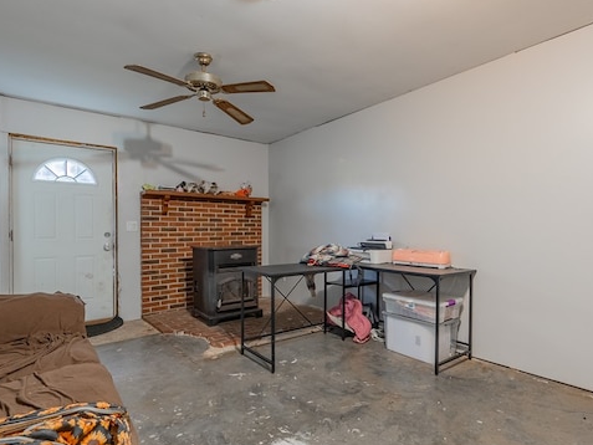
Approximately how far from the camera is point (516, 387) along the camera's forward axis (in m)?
2.21

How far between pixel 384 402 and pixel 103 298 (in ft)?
11.4

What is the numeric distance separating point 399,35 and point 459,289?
204cm

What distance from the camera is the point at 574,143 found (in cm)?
224

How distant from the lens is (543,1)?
6.61ft

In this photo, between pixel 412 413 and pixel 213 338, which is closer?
pixel 412 413

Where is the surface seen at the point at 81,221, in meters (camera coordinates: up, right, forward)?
(-0.01, -2.37, 4.07)

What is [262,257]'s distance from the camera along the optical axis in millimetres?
5467

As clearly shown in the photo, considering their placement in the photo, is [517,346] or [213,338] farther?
[213,338]

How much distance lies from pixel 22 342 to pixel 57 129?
2663mm

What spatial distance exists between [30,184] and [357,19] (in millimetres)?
3602

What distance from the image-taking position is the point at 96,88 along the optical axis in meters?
3.45

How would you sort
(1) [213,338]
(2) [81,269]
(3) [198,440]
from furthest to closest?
(2) [81,269]
(1) [213,338]
(3) [198,440]

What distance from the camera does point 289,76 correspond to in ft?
10.2

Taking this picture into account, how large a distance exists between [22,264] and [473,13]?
4539mm

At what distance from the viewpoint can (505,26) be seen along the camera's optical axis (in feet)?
7.43

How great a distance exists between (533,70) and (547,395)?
2.25 m

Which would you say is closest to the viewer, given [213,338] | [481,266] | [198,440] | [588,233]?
[198,440]

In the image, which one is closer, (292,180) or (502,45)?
(502,45)

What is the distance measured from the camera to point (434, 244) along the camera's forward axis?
3.08 meters

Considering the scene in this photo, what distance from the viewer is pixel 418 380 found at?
7.76 feet

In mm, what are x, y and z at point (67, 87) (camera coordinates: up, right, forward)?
(1228, -2083, 3443)

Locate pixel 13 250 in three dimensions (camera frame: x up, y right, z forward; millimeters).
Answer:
(-292, -2820, 3714)
